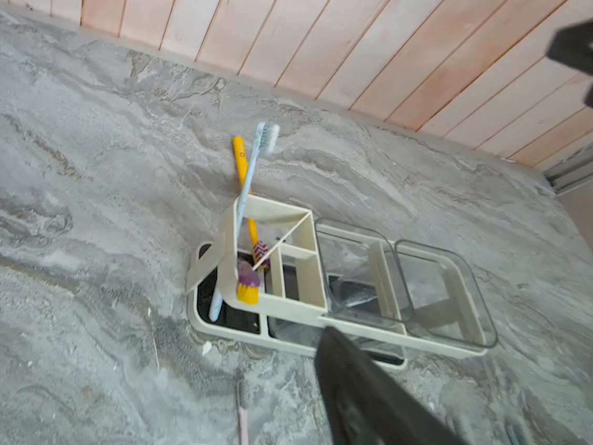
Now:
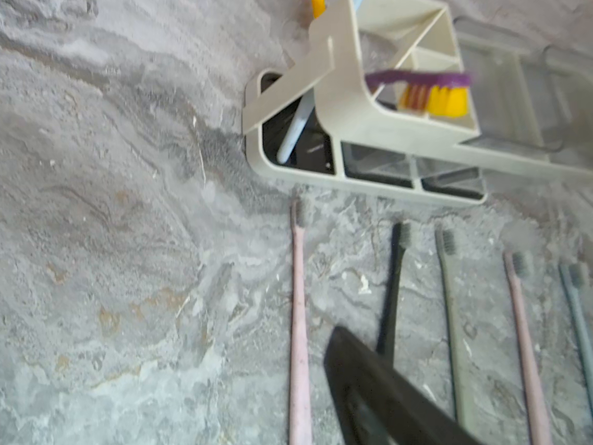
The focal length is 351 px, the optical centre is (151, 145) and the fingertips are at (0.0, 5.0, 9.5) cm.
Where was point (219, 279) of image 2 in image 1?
out of view
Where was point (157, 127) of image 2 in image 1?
[118, 320]
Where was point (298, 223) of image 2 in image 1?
[241, 403]
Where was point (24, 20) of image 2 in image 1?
[15, 239]
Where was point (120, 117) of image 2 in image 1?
[87, 314]
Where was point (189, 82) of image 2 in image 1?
[145, 277]
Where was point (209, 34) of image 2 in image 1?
[161, 233]
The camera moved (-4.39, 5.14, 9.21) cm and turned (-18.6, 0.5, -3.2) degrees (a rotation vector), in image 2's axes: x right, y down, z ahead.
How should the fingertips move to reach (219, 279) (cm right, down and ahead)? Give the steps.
In image 1: out of view, so can't triangulate
Depth by eye ≈ 24.1 cm
Right of the camera ≈ 4.7 cm
Down from the camera ≈ 8.6 cm
Offset = (right, down, depth) - fingertips = (4.7, 8.6, 24.1) - (0.0, 5.0, 9.5) = (4.7, 3.6, 14.6) cm
If I closed now, would that point be between the fingertips? no
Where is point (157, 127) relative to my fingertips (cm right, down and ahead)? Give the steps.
In image 1: (118, 320)
Lens distortion: small, but non-square pixels can throw off triangulation
Depth by eye ≈ 26.2 cm
Right of the camera = (x - centre x) × depth / focal length = (157 - 151) × 26.2 / 351 = 0.4 cm
Down from the camera = (y - centre y) × depth / focal length = (127 - 145) × 26.2 / 351 = -1.3 cm
Offset = (right, down, depth) - fingertips = (0.4, -1.3, 26.2) - (0.0, 5.0, 9.5) = (0.4, -6.3, 16.7) cm
If I closed now, would that point be between the fingertips? no
